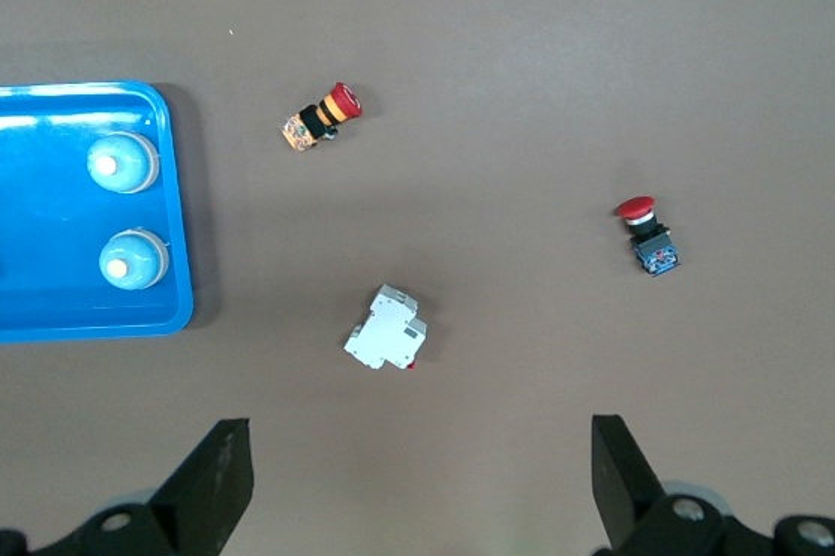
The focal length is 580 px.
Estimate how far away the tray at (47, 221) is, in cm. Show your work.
Real size ≈ 26.2 cm
Opposite edges: (75, 85), (85, 338)
Size in the image = sqrt((85 - 75)^2 + (338 - 85)^2) = 253 px
Depth = focal length * real size / size in the image = 580 * 26.2 / 253 = 60.1 cm
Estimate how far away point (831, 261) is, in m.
0.624
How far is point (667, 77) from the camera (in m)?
0.592
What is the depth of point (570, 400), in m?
0.654
